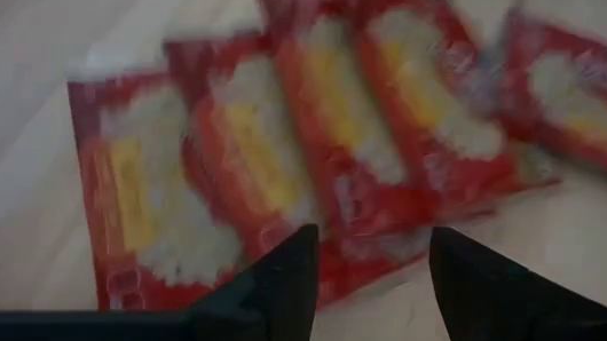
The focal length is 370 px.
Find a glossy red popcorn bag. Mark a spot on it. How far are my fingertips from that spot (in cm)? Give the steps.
Where the fingertips would meet: pixel (380, 244), depth ≈ 11.0 cm
Glossy red popcorn bag: pixel (166, 246), depth ≈ 18.3 cm
Ahead = object depth - fingertip depth = 18.3 - 11.0 = 7.3 cm
Right of the fingertips ≈ -9.9 cm
Down from the fingertips ≈ 1.4 cm
Straight-line distance = √(ahead² + right² + down²) = √(7.3² + (-9.9)² + 1.4²) = 12.4 cm
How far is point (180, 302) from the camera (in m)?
0.172
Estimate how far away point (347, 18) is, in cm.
23.2
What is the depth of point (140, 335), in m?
0.034
